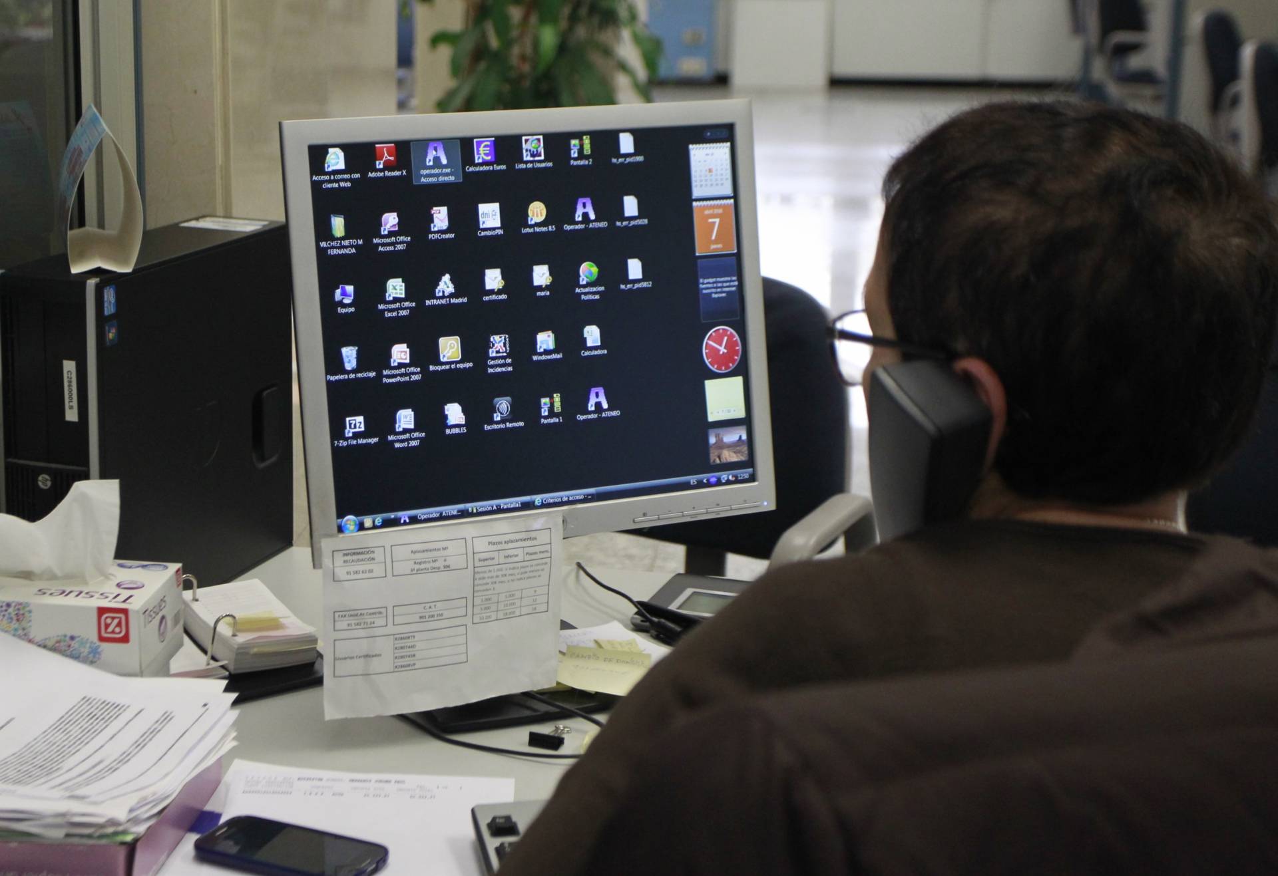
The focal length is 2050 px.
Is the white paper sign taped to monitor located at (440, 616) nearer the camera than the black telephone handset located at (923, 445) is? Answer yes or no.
No.
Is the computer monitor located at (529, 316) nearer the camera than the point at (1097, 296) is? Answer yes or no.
No.
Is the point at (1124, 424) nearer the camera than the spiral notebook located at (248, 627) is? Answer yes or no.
Yes.
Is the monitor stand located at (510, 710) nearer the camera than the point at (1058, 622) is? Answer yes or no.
No.
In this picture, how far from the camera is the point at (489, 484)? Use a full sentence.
The point at (489, 484) is at a depth of 166.6 centimeters.
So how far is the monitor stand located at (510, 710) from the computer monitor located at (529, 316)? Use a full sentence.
The estimated distance from the computer monitor located at (529, 316) to the monitor stand located at (510, 710) is 32.0 centimeters.
